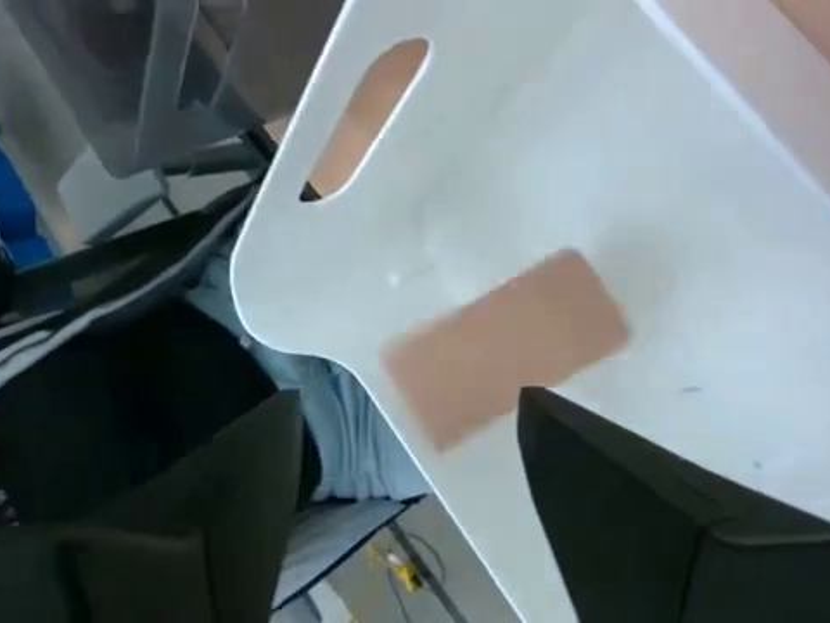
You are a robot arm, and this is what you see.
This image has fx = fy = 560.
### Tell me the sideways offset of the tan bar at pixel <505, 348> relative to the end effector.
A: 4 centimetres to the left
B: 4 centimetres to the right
B

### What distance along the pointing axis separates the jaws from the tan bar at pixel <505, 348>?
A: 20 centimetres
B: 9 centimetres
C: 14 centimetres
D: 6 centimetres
D

